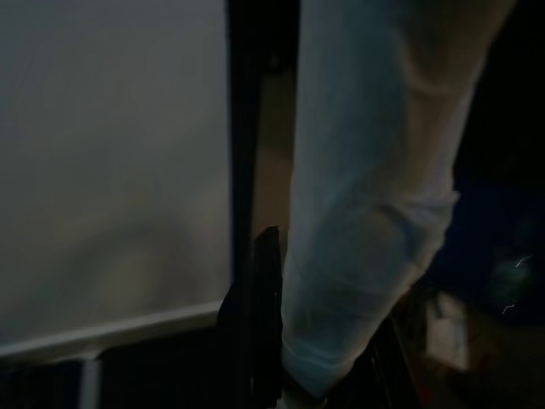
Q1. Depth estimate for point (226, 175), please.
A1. 48 centimeters

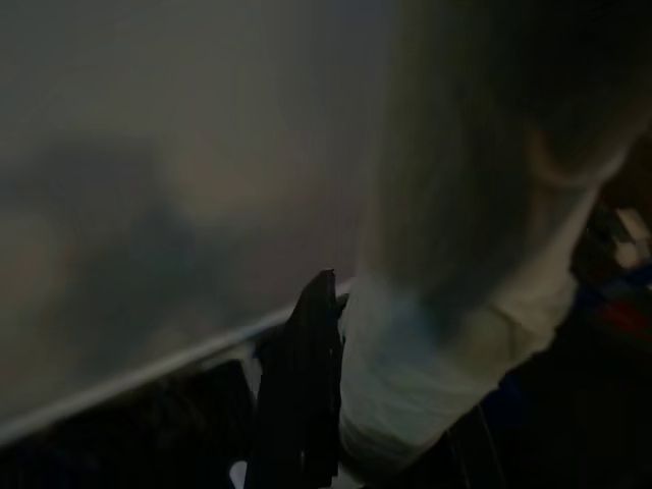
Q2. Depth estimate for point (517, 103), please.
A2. 4 centimeters

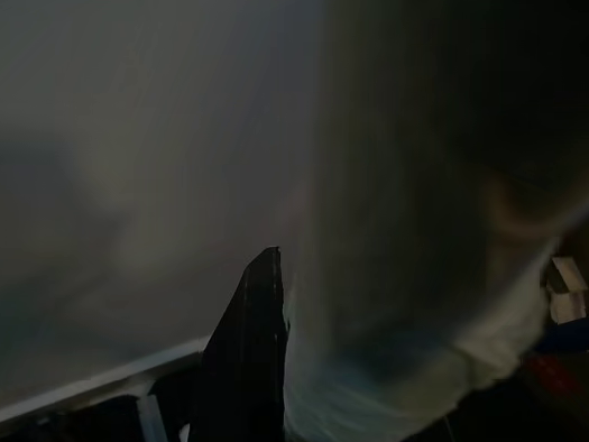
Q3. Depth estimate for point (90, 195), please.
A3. 28 centimeters

